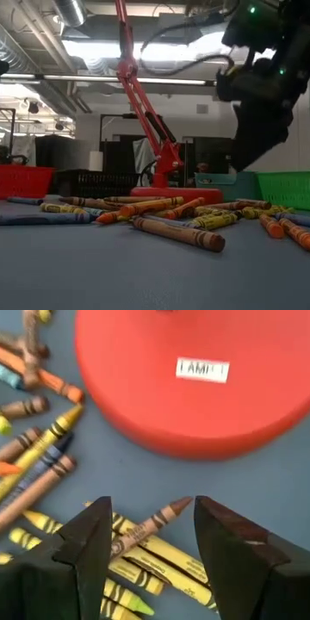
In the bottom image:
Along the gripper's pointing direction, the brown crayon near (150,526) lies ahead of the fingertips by 36 millimeters.
